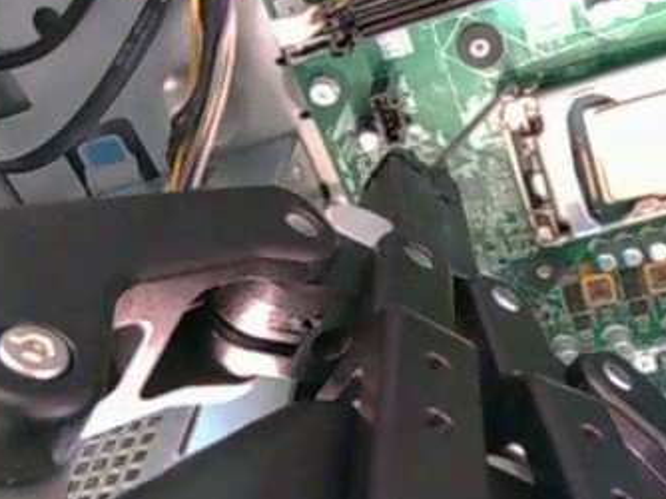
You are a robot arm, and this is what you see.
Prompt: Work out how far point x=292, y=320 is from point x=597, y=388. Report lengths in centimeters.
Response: 4.6 cm

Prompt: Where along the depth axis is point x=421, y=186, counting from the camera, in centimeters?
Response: 15.1 cm

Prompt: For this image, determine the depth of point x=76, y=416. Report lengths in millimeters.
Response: 71 mm

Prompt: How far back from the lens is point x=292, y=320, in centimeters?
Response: 11.2 cm

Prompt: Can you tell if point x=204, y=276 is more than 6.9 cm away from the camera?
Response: yep

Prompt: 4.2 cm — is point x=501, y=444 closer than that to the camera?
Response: nope

